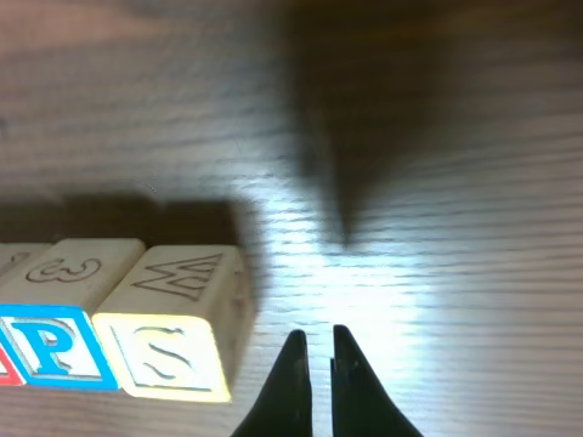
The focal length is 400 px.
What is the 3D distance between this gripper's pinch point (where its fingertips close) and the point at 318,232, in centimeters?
3.3

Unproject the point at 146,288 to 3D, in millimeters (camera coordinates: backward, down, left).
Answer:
(-97, 17, 35)

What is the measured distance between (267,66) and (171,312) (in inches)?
2.30

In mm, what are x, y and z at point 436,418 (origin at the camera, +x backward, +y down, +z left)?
(-133, 69, -50)

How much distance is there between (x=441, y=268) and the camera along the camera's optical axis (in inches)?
4.11

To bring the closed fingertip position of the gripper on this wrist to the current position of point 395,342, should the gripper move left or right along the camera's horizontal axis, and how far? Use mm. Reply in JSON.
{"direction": "right", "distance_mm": 28}

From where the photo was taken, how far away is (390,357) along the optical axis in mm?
123

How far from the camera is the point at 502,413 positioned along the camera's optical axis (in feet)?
0.41

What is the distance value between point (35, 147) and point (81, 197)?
0.02 metres

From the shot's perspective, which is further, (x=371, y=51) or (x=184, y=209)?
(x=184, y=209)

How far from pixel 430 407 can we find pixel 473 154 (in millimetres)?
89

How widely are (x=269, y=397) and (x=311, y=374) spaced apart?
0.07 meters

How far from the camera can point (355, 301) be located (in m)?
0.12

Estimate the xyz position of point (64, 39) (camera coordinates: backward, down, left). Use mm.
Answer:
(-93, -42, 52)

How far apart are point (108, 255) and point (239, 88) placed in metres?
0.06

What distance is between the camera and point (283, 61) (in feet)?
0.28

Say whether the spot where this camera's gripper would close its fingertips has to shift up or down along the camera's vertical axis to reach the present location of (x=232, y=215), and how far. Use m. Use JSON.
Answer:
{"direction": "up", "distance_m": 0.035}

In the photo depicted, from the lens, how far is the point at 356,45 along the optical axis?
3.24 inches

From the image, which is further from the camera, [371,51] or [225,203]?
[225,203]

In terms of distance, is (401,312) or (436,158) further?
(401,312)

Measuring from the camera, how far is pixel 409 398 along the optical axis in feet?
0.43

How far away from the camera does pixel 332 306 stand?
11.7 centimetres

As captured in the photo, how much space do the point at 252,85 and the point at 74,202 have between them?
64mm

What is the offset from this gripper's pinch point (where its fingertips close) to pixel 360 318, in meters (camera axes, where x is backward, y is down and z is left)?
(-0.023, -0.004, -0.017)

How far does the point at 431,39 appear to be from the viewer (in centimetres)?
7.9
